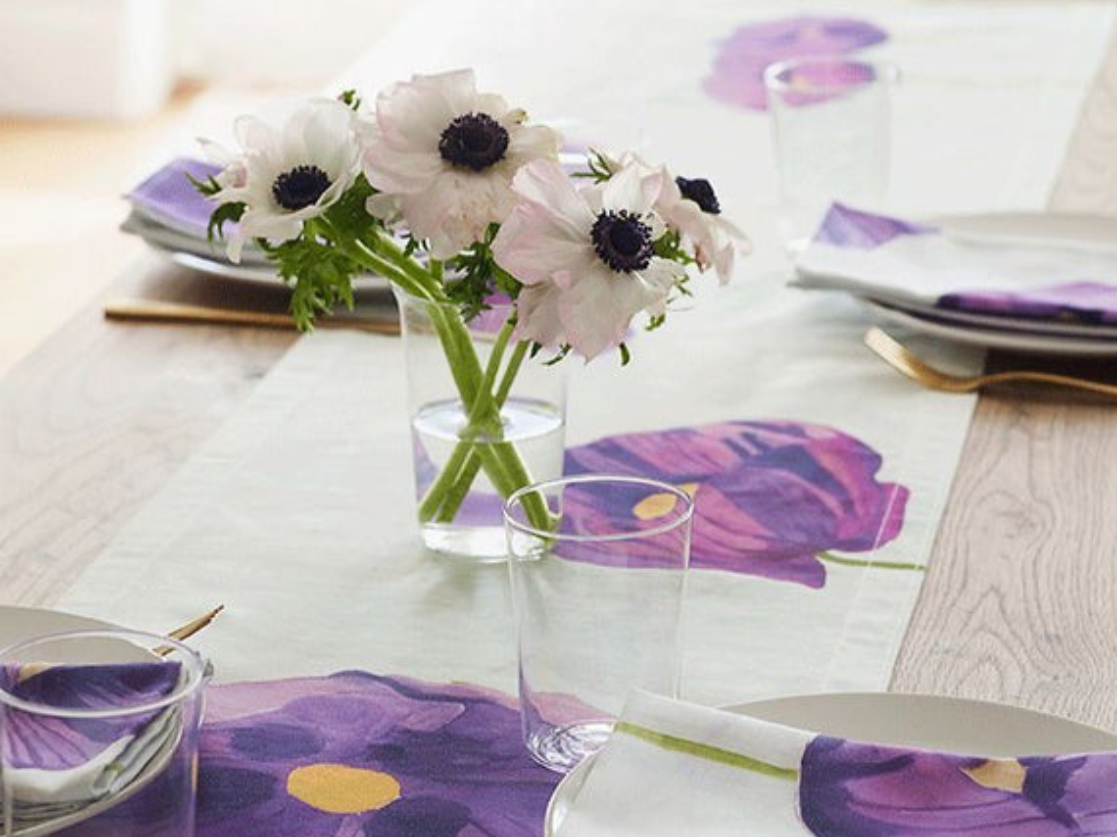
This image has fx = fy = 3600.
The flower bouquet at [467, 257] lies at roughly 1.47 meters from the camera.
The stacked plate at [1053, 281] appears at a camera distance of 1.89 meters.
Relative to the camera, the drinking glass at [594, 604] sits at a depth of 1.37 meters.
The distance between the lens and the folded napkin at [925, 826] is 1.31 meters.
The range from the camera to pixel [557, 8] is 2.59 meters.
